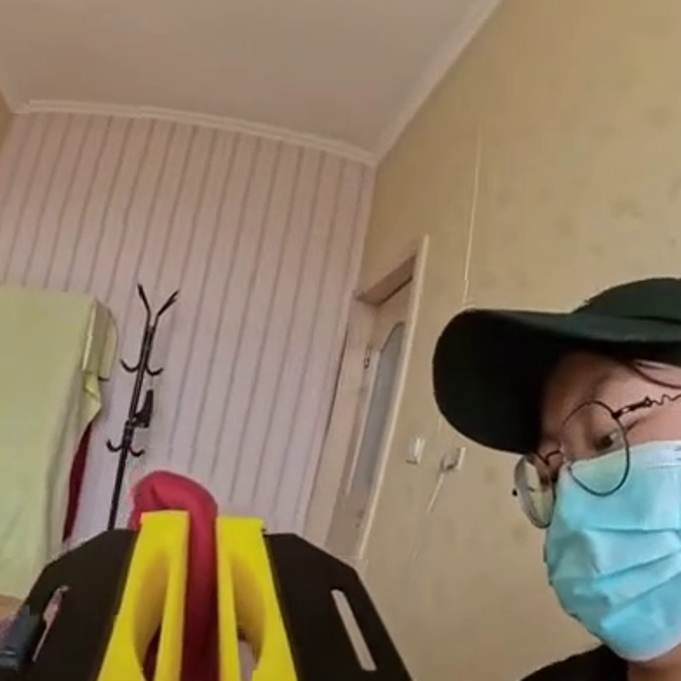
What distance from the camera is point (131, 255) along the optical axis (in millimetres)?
2819

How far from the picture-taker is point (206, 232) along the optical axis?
9.846 ft

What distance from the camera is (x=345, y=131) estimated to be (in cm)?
324.4

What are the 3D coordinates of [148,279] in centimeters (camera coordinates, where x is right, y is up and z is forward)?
(-109.3, 40.3, 282.4)

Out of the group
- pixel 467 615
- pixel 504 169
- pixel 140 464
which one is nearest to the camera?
pixel 467 615

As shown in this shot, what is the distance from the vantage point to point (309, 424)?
9.806 feet

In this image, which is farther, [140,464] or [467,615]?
[140,464]

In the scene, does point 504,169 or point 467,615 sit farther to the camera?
point 504,169

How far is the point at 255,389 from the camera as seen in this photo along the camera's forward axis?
9.577 feet

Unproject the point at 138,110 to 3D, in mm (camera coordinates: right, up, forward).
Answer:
(-1194, 1612, 3054)

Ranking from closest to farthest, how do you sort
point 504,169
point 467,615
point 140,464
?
point 467,615, point 504,169, point 140,464

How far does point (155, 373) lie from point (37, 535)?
114.5 cm

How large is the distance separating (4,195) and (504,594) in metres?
3.310

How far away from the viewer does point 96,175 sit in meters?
2.873

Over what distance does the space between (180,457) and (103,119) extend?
2.299m

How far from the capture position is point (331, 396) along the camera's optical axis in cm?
306.1

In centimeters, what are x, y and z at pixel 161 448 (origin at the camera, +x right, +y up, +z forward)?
(-102.9, -59.6, 267.3)

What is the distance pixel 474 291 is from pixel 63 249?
7.505 feet

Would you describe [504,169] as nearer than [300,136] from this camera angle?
Yes

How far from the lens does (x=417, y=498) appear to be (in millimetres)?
1729

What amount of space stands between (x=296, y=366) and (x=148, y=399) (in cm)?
91.1

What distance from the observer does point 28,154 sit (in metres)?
2.774

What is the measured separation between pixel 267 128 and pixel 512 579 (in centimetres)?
307.4
